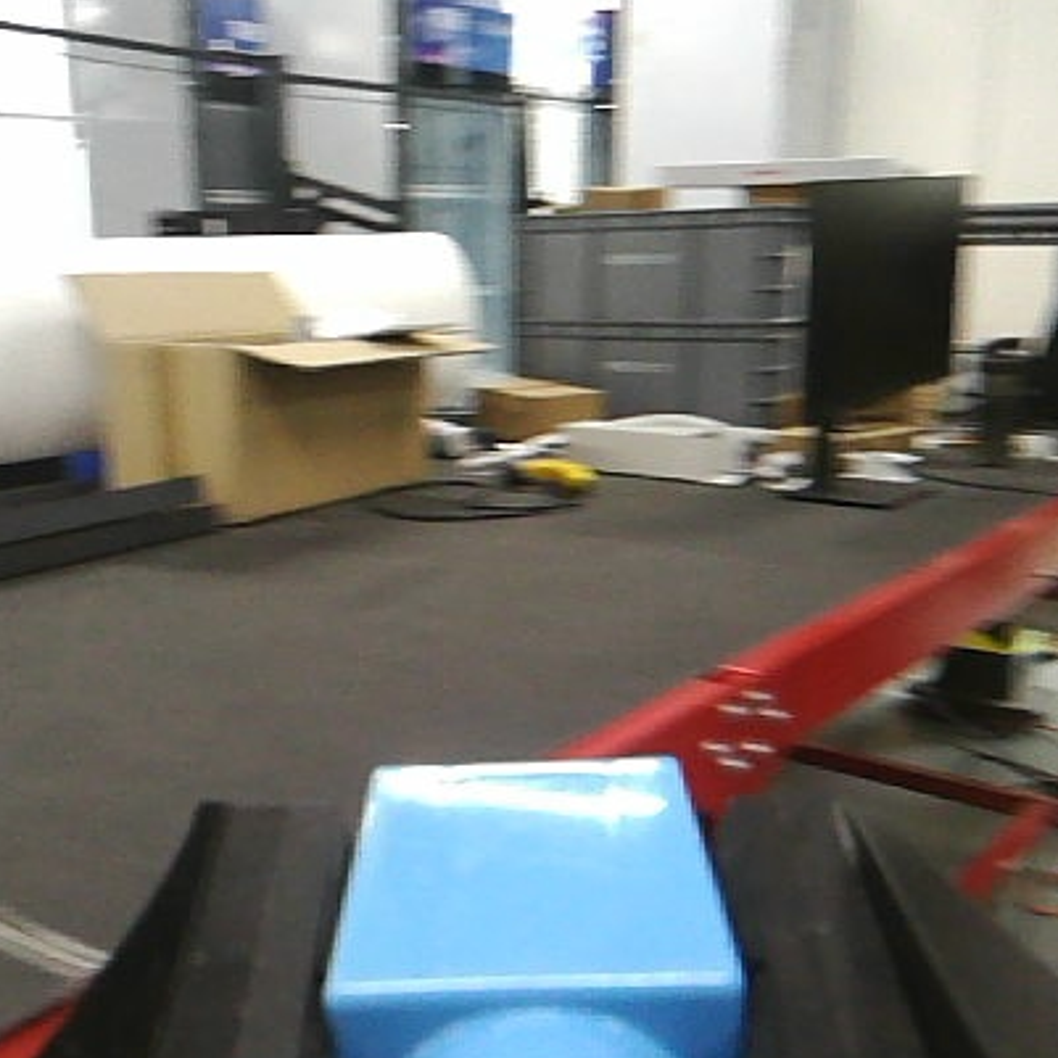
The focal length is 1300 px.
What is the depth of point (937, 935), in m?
0.097
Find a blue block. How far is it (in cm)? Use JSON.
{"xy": [536, 990], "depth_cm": 9.3}
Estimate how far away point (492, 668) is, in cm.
117.4
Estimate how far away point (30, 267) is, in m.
1.918
